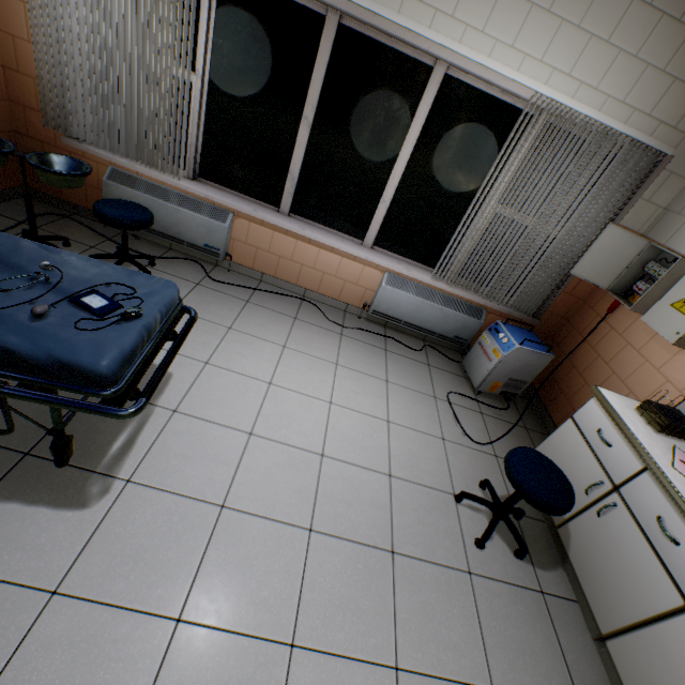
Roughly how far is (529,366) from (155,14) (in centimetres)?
424

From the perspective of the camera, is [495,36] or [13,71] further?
[13,71]

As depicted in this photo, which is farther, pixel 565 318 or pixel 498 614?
pixel 565 318

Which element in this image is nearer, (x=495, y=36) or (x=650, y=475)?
(x=650, y=475)

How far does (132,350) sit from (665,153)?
13.2ft

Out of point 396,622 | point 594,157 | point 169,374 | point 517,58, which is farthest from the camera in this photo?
point 594,157

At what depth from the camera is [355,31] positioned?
273cm

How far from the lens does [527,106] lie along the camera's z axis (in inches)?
107

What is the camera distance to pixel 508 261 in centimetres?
343

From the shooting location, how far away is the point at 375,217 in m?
3.48

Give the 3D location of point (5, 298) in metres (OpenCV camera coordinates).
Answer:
(-1.37, -0.18, 1.40)

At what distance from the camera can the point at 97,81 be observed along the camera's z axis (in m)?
2.85

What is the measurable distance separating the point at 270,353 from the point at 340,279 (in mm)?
1279

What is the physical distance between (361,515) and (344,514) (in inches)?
4.4

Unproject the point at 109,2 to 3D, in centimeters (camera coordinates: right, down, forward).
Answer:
(-171, -249, 251)

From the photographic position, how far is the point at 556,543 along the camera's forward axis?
241 centimetres

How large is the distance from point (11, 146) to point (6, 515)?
255cm

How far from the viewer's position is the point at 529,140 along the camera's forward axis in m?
2.97

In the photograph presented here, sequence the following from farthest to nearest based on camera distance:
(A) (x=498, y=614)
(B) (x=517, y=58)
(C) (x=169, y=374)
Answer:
1. (B) (x=517, y=58)
2. (C) (x=169, y=374)
3. (A) (x=498, y=614)

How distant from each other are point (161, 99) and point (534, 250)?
11.9ft

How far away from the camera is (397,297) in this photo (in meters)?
3.65

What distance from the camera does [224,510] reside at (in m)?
1.84

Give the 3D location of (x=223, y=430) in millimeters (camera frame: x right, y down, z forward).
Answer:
(-769, 569, 2207)
